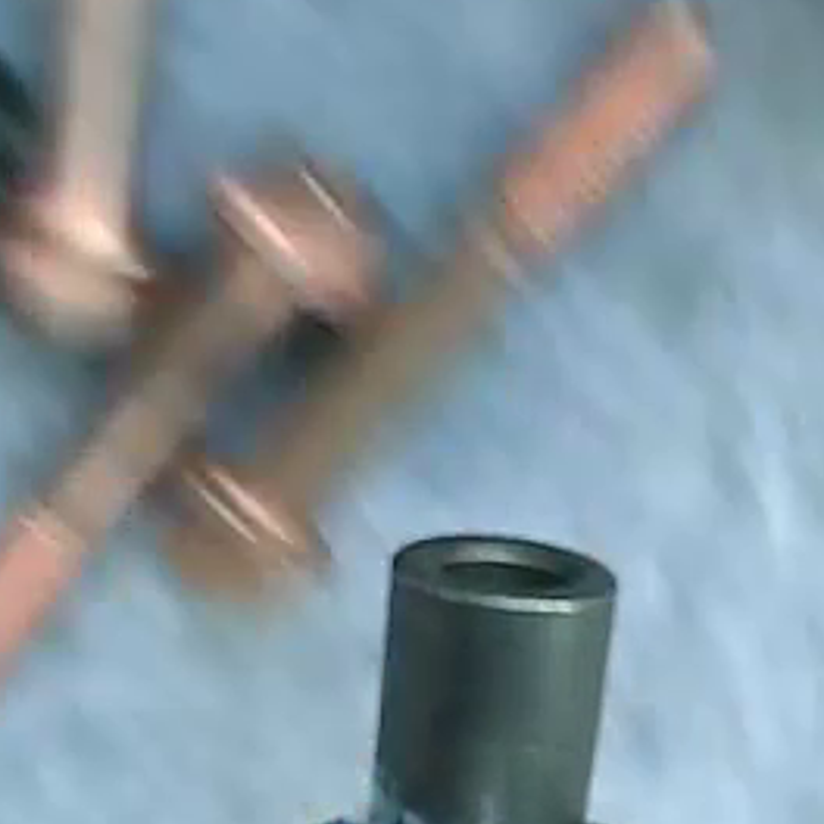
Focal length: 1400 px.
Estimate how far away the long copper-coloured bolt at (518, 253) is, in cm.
13.9
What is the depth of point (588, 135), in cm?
13.7
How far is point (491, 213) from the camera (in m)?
0.138
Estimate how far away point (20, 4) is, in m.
0.138
